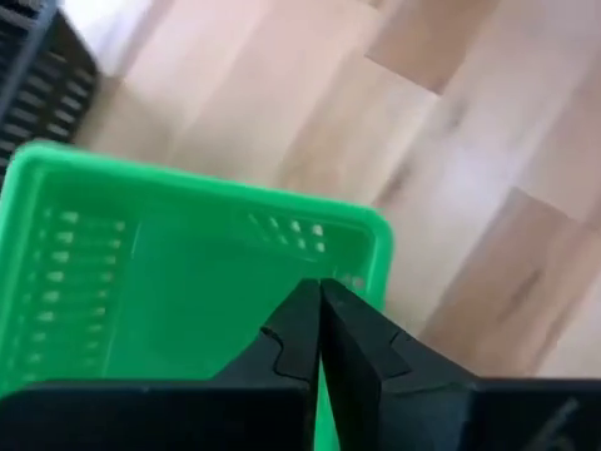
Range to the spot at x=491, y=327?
About 17.5 centimeters.
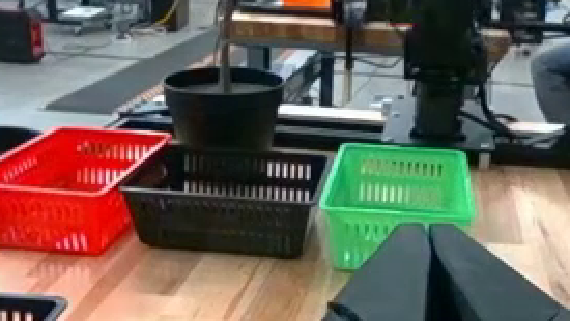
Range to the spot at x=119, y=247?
About 57.8 centimeters.
